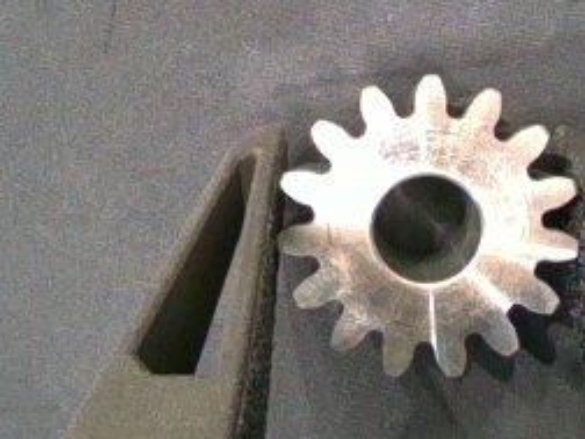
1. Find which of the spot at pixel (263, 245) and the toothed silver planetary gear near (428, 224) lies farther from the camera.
the toothed silver planetary gear near (428, 224)
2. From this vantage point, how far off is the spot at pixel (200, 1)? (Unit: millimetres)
128 millimetres
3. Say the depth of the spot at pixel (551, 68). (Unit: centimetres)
12.2 centimetres
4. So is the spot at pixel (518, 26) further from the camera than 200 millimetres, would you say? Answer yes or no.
no
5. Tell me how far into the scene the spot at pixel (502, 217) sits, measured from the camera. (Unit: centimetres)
9.9 centimetres
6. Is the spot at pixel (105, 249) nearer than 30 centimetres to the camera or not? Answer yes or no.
yes
